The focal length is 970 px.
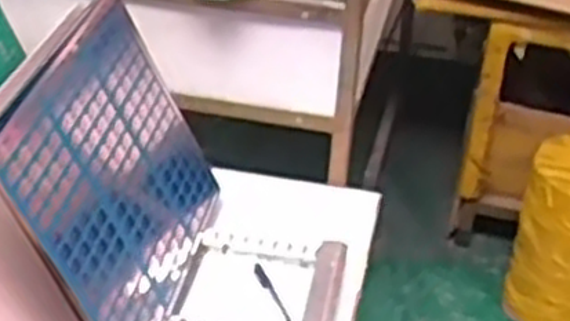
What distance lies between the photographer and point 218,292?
1.196 meters

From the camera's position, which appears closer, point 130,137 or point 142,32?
point 130,137

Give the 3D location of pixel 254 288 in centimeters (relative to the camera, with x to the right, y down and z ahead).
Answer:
(-3.7, 15.9, 120.4)

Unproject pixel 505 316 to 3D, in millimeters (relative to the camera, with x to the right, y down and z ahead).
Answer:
(422, 298, 1851)

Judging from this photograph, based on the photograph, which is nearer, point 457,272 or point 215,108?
point 215,108

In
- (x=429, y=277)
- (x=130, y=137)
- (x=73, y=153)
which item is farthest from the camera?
(x=429, y=277)

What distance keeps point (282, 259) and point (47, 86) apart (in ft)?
1.288

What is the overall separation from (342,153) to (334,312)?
285 millimetres

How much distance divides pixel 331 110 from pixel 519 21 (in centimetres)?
56.2

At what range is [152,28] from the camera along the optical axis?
4.276 feet

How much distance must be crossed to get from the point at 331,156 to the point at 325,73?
0.133 meters

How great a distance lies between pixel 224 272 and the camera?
48.32 inches

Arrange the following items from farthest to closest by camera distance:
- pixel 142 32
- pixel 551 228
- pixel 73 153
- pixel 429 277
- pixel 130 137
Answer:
pixel 429 277, pixel 551 228, pixel 142 32, pixel 130 137, pixel 73 153

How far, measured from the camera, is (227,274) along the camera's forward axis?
48.23 inches

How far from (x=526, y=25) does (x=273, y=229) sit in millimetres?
716

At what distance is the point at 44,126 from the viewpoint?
100.8 cm

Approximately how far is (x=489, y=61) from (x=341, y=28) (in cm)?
66.3

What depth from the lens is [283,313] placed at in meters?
1.175

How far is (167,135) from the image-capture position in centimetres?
123.7

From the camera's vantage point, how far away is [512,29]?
1.768 m

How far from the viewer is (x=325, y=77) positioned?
1.318 m

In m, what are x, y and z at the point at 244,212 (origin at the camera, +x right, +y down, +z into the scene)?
(-0.054, 0.071, 1.321)
